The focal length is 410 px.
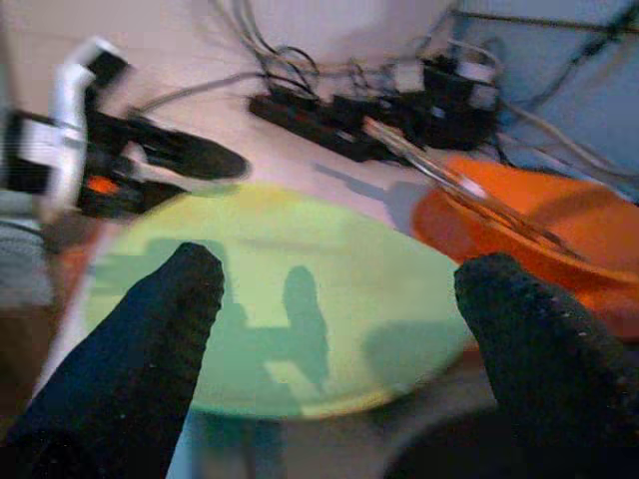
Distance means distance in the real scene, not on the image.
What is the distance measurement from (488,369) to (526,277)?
23 mm

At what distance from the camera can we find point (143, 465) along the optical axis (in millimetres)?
62

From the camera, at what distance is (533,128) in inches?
22.31

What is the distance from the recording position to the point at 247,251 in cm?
27.1

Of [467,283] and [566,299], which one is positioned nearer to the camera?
[566,299]

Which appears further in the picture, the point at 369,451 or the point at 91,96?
the point at 91,96

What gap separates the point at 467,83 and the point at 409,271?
1.457ft

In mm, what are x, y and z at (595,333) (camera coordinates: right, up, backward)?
(46, -17, -65)

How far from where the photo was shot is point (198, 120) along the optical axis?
1.841 feet

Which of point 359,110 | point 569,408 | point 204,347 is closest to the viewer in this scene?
point 569,408

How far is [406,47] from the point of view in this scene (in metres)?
0.734

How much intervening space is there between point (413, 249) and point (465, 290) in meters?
0.177

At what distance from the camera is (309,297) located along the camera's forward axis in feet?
0.786

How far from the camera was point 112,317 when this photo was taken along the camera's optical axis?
0.071 meters

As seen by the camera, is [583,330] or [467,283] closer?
[583,330]

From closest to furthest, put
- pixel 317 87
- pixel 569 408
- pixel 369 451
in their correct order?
1. pixel 569 408
2. pixel 369 451
3. pixel 317 87

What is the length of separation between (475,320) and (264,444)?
0.122 metres

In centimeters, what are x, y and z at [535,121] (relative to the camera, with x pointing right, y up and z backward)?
(31.3, 15.7, -56.1)

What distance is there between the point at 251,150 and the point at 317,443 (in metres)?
0.385

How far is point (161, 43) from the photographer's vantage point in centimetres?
65.7

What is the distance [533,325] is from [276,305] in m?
0.172

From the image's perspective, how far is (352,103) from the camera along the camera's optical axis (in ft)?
1.653

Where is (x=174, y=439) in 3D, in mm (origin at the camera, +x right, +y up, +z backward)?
(-26, -38, -71)
